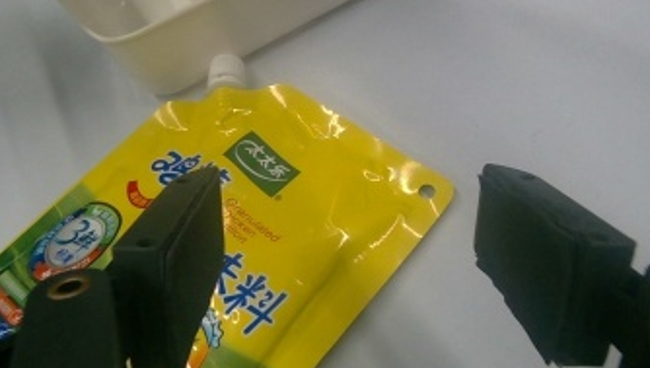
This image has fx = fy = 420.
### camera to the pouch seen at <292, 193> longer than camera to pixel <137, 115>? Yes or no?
No

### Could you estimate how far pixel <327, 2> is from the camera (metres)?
0.246 m

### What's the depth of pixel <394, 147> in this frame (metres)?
0.202 m

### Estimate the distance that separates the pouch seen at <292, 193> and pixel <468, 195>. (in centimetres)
7.5 cm

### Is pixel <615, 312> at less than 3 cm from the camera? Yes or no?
No

